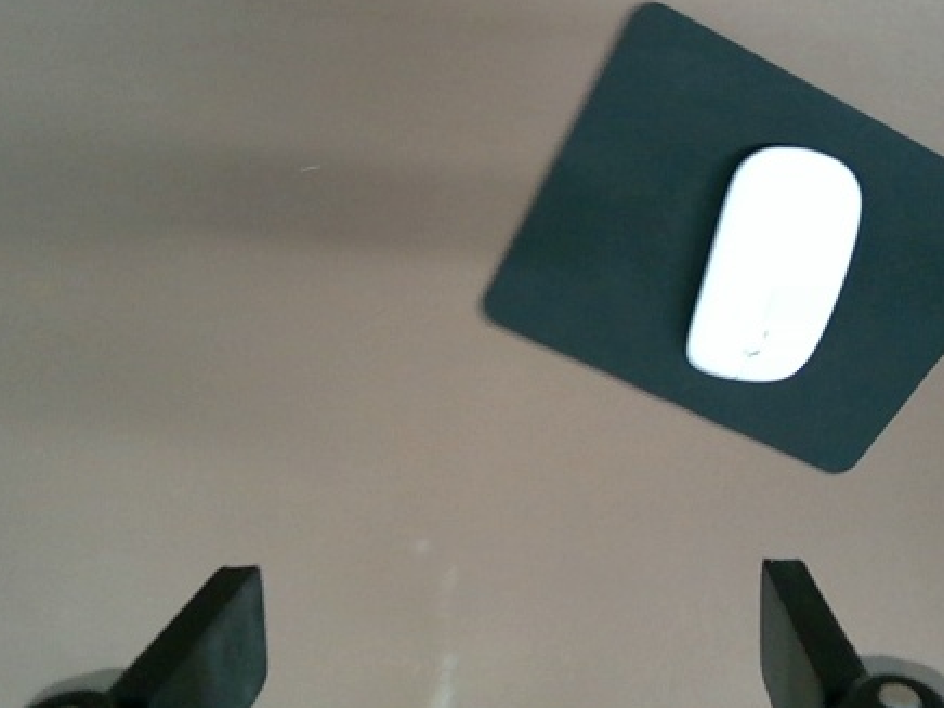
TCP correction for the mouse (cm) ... 10 right, then 7 up
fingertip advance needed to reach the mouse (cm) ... 20
